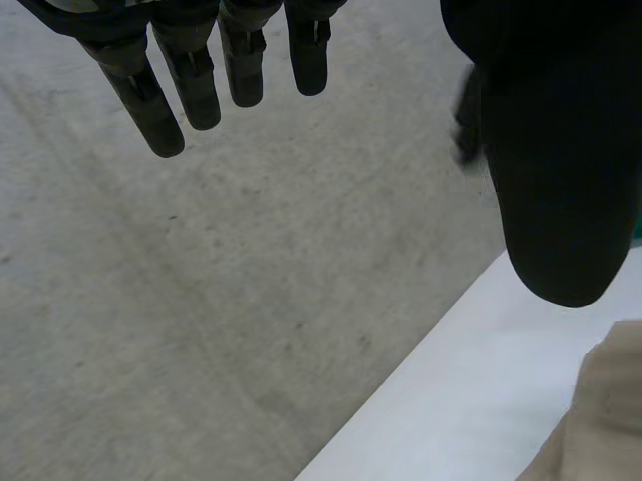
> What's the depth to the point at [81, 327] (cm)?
53.0 cm
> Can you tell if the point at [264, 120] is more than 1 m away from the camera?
no
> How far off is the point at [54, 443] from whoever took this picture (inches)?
19.1 in
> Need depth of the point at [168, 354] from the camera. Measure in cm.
56.1 cm
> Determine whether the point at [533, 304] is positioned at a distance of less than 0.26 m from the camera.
no
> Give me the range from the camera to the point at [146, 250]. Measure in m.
0.589 m
